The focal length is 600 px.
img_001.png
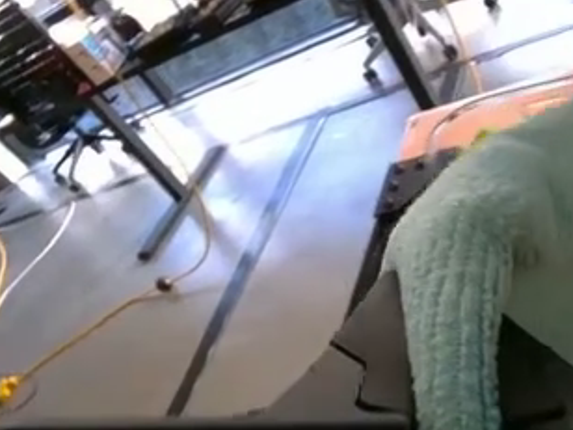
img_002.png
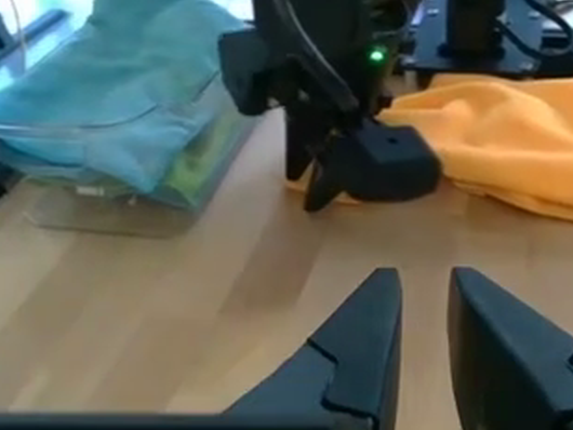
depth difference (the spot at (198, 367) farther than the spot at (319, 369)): 0.30 metres
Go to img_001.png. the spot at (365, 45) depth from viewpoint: 3.05 metres
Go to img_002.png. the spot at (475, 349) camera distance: 0.08 metres
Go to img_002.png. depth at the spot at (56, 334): 0.41 metres
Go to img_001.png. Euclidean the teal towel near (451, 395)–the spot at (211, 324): 2.04 metres
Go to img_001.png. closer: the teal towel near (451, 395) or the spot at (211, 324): the teal towel near (451, 395)
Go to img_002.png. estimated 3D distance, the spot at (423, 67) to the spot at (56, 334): 0.37 metres
